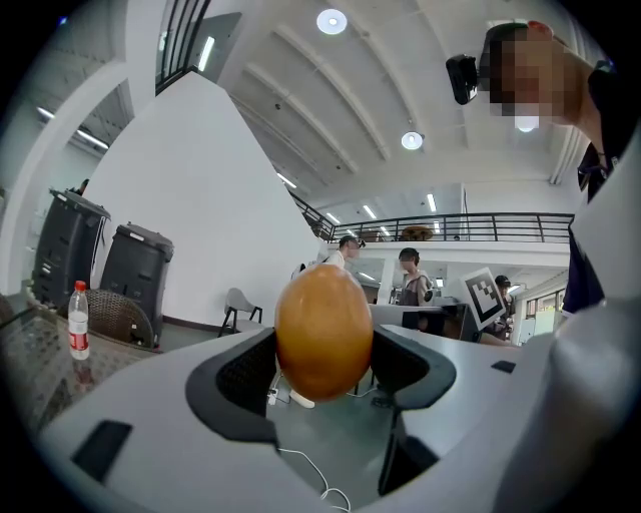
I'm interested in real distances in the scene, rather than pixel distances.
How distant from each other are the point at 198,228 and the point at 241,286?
43.07 inches

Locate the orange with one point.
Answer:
[323, 330]

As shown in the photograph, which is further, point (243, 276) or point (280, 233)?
point (280, 233)

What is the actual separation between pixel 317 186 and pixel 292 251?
18.867 feet

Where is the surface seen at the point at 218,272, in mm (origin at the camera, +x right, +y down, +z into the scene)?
(-1529, 254, 2015)

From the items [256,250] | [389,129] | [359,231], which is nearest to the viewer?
[256,250]

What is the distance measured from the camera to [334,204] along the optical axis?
7164 mm

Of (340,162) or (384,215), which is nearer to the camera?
(340,162)

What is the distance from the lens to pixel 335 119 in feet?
13.877

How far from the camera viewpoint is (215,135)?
1.739 metres

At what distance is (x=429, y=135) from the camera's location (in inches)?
135.90

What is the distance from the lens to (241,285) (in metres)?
2.280

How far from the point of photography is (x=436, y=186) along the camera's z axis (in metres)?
4.478

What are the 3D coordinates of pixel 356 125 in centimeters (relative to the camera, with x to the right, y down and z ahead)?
(120.6, -447.3, 423.4)

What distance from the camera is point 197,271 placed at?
5.885ft

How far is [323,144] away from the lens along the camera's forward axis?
17.064 ft

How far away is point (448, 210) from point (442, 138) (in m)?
3.078

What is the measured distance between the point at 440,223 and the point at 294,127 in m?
6.315
